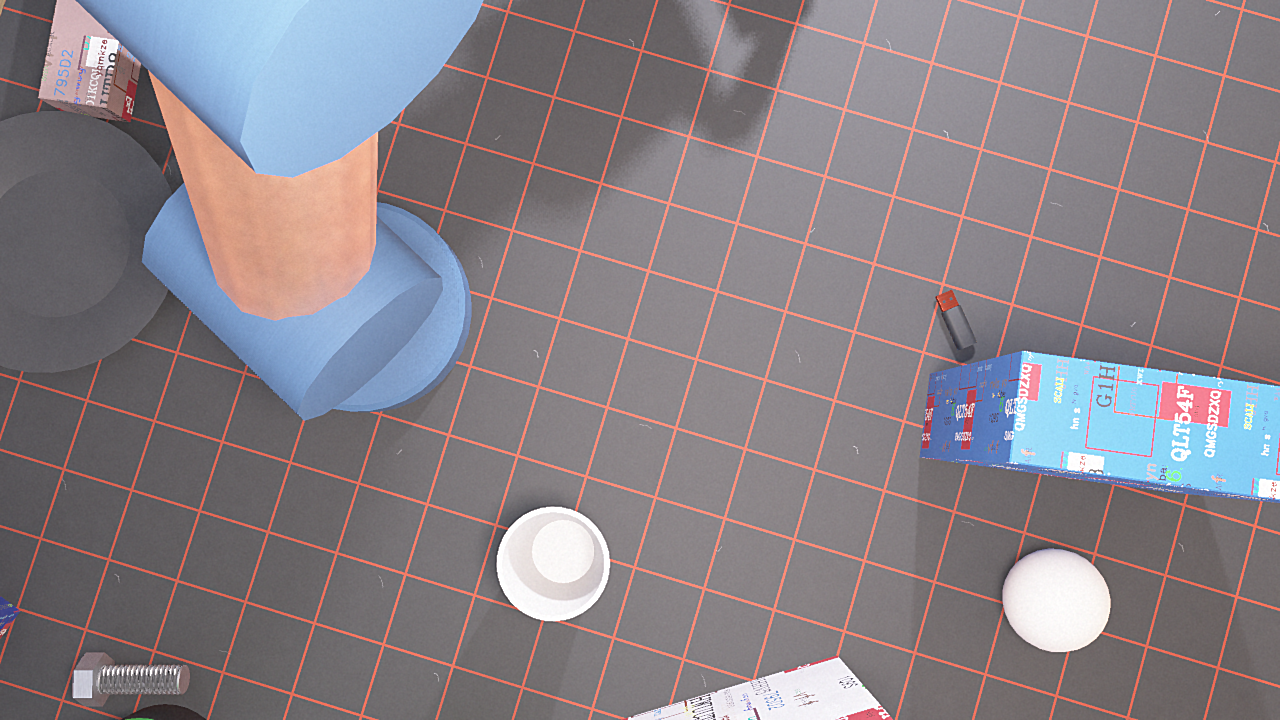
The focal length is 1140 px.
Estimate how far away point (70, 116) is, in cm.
79.7
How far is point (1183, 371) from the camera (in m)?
0.792
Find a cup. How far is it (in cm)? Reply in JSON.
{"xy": [553, 563], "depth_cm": 78.2}
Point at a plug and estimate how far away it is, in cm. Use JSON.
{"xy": [955, 320], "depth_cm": 78.5}
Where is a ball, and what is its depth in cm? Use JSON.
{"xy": [1056, 600], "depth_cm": 71.7}
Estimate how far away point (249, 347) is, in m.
0.596
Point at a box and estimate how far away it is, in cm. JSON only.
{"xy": [1108, 425], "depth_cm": 59.1}
